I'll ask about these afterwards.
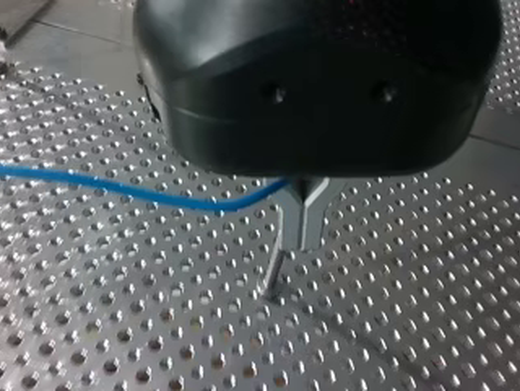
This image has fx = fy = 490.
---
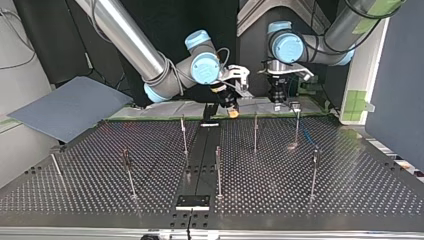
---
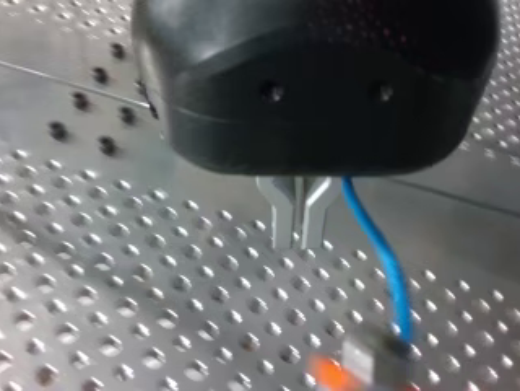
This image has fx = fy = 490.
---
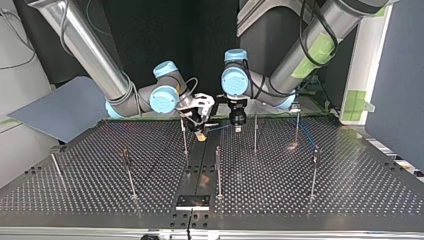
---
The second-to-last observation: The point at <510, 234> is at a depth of 315 millimeters.
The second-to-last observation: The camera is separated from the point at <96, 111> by 318 millimeters.
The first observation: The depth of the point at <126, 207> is 365 millimeters.
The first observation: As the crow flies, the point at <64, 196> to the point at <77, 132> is 70 millimeters.
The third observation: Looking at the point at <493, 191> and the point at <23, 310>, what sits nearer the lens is the point at <23, 310>.
